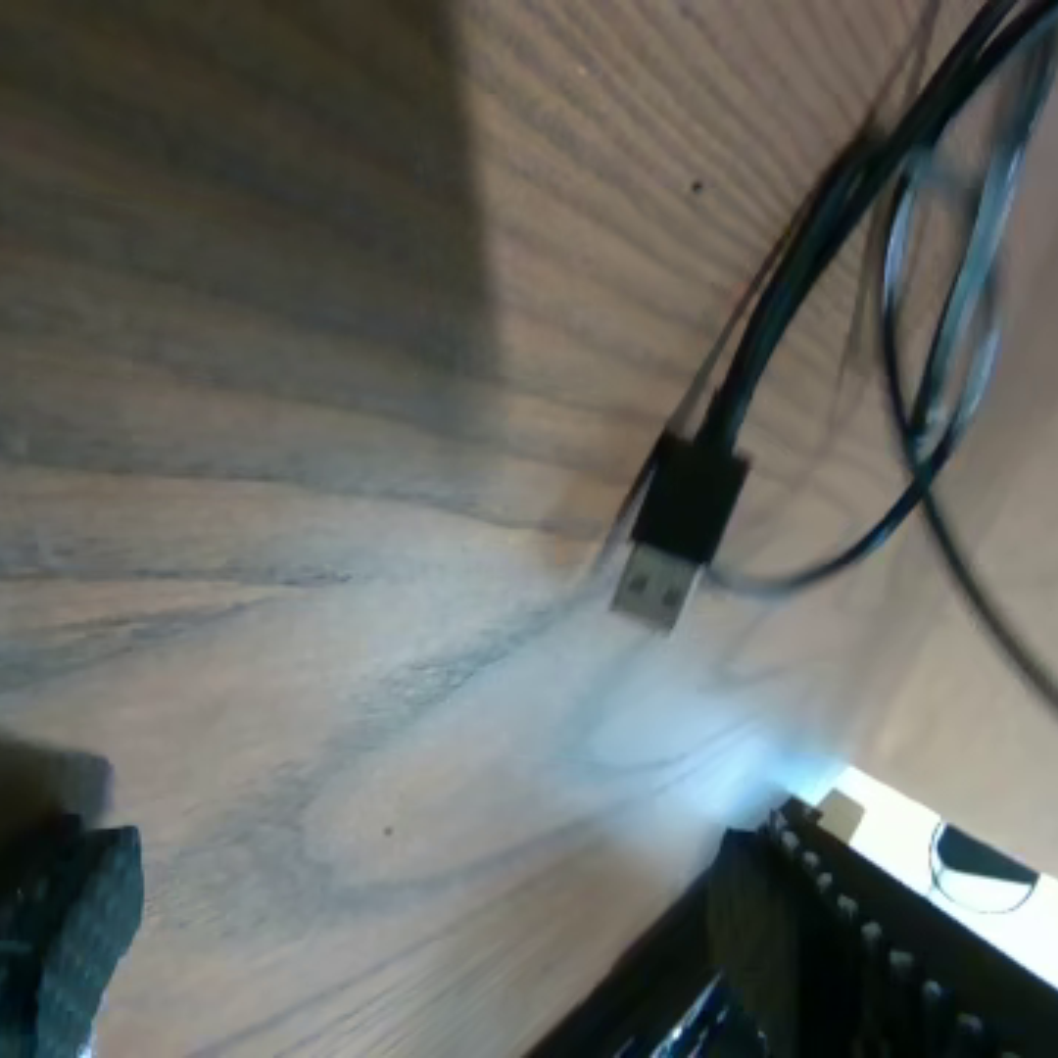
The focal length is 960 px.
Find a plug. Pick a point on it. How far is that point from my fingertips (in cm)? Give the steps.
Where the fingertips would meet: at (410, 868), depth ≈ 9.5 cm
Plug: at (697, 474), depth ≈ 17.3 cm
Ahead = object depth - fingertip depth = 17.3 - 9.5 = 7.8 cm
Right of the fingertips ≈ 5.1 cm
Down from the fingertips ≈ -4.4 cm
Total distance = √(ahead² + right² + down²) = √(7.8² + 5.1² + (-4.4)²) = 10.3 cm
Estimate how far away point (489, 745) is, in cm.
17.1
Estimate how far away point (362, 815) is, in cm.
14.5
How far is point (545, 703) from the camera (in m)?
0.18
